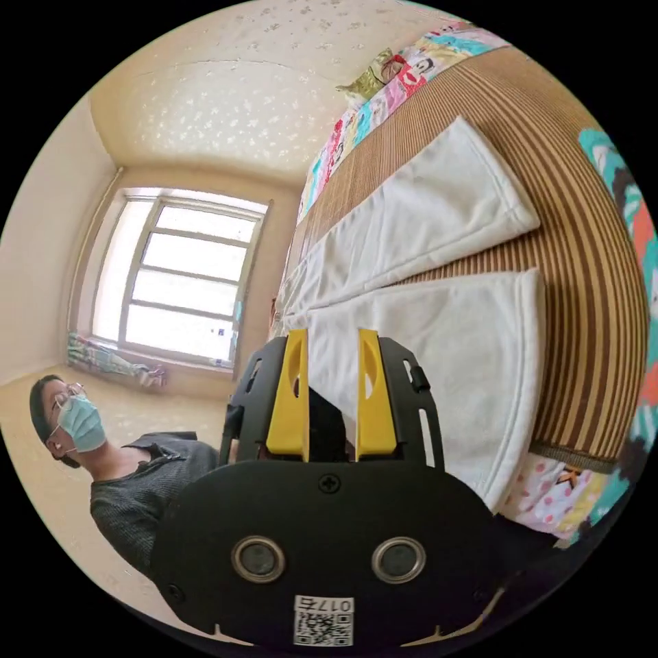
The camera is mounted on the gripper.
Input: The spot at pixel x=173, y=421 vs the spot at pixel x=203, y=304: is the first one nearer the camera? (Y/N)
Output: Y.
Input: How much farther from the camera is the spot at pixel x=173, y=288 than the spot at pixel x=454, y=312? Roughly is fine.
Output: 5 feet.
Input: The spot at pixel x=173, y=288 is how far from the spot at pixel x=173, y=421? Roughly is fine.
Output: I'd say 5 feet.
